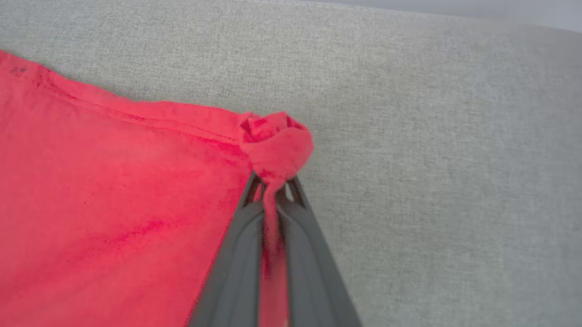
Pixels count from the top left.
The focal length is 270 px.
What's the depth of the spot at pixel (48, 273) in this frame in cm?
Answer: approximately 15.4 cm
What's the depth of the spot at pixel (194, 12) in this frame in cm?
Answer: approximately 19.3 cm
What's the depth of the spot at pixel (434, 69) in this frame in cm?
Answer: approximately 19.4 cm
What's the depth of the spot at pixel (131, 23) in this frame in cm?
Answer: approximately 18.8 cm
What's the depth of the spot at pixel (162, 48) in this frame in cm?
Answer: approximately 18.4 cm
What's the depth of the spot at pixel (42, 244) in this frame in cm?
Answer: approximately 15.5 cm
